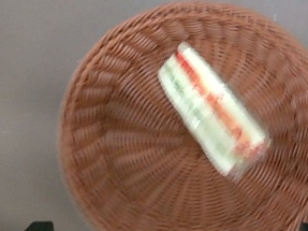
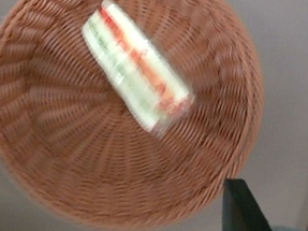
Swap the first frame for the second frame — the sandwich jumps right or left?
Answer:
left
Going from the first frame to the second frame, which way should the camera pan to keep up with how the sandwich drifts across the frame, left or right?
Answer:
left
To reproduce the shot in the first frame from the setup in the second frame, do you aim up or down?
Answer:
up
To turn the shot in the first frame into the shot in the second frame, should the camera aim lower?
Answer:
yes
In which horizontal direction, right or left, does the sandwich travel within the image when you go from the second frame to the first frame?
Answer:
right
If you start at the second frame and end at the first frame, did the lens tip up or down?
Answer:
up
